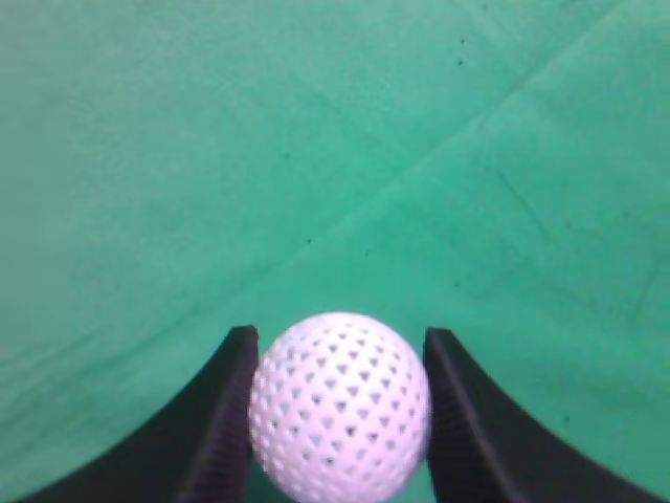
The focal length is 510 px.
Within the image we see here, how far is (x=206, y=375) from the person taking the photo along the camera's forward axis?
0.093m

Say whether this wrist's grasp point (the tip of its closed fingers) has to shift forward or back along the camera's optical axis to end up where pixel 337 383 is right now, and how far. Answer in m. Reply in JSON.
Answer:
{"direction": "back", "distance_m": 0.026}

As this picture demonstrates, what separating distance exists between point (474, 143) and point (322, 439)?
0.096 meters

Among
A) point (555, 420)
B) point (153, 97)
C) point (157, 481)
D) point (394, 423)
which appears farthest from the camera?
point (555, 420)

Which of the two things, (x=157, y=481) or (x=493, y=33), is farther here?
(x=493, y=33)

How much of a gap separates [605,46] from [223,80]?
0.363ft

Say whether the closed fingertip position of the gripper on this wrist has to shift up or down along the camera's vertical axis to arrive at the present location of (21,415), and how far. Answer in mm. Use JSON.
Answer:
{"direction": "down", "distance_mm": 20}

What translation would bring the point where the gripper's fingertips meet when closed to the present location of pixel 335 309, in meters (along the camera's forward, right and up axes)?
(0.032, -0.002, 0.009)

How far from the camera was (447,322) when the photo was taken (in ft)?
0.512

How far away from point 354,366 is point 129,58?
0.334ft

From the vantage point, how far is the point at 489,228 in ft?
0.505

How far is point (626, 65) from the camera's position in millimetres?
153

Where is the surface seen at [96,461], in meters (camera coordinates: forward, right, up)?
(0.068, -0.031, -0.030)

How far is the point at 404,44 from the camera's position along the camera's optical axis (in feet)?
0.478

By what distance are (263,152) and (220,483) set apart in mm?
91

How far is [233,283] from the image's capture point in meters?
0.148

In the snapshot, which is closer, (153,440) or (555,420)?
(153,440)

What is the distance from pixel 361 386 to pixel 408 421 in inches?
0.45

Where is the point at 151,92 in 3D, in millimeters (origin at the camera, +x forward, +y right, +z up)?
(140, -50, 38)

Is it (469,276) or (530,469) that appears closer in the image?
(530,469)

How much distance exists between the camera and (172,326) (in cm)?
14.8

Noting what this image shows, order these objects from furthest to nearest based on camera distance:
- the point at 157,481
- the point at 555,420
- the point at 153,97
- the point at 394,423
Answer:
the point at 555,420, the point at 153,97, the point at 394,423, the point at 157,481

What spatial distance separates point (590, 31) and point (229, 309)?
0.132 meters

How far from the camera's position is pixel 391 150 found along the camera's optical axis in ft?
0.487

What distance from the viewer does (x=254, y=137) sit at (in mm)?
144

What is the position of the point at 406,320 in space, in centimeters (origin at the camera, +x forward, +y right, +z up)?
(15.5, 2.1, -2.6)

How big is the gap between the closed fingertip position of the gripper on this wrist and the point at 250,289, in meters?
0.042
